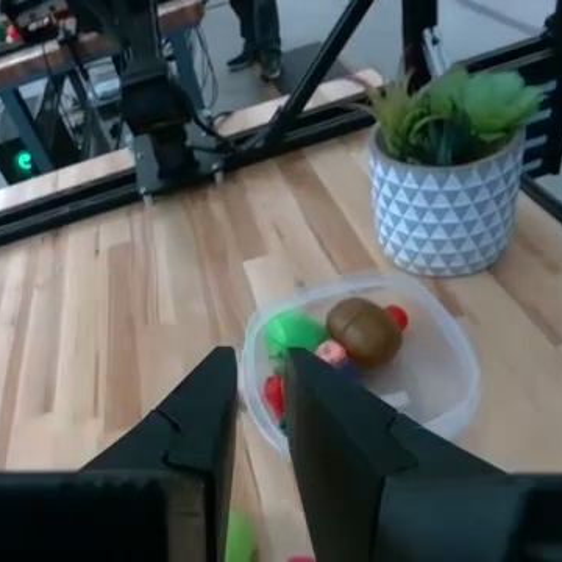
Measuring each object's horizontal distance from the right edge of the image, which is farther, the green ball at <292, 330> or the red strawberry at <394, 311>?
The green ball.
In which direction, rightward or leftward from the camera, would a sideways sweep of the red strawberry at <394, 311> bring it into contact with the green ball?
Leftward.
